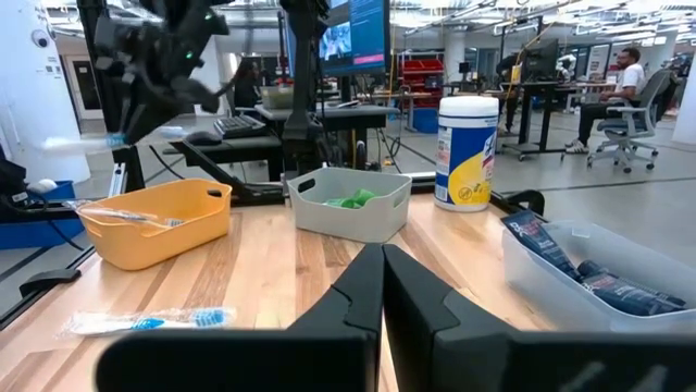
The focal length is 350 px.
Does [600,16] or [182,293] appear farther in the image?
[600,16]

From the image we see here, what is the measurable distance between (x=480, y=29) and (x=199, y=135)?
473.5 cm

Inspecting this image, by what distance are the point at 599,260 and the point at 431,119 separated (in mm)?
5077

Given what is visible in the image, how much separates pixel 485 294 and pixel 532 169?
3915 millimetres

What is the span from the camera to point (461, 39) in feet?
15.657

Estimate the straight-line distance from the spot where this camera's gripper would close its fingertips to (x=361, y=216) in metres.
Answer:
0.442

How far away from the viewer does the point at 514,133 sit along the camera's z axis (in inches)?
192.77

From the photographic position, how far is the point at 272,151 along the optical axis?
3.775 ft

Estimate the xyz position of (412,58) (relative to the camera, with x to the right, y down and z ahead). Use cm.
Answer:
(88.5, -193.7, 484.3)

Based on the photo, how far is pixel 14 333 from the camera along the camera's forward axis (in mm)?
377

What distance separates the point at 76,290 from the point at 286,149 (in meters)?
0.439

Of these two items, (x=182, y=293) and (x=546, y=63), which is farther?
(x=546, y=63)

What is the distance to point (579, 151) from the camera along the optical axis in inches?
171.88

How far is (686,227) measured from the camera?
7.790 ft

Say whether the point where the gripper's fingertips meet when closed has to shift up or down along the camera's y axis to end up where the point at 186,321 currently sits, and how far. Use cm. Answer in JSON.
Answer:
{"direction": "down", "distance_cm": 11.7}

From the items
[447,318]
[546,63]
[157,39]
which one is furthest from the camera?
[546,63]

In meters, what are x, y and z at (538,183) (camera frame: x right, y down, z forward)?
(1.835, -0.145, 3.371)

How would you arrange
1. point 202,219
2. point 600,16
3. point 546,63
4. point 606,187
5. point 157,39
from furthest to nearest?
point 600,16
point 546,63
point 606,187
point 202,219
point 157,39

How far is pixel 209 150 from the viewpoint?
3.550 ft

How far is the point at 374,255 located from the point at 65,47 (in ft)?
16.617

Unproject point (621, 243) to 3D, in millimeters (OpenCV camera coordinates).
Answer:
(321, 53, 410)

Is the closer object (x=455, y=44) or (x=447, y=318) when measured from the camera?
(x=447, y=318)

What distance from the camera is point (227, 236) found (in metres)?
0.606

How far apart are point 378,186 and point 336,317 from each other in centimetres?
60.6

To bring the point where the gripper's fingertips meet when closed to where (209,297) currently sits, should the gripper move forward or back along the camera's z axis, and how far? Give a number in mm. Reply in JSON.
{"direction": "forward", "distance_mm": 324}

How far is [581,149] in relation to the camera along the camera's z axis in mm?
4316

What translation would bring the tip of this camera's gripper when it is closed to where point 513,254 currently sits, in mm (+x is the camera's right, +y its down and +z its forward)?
(193, 50, 321)
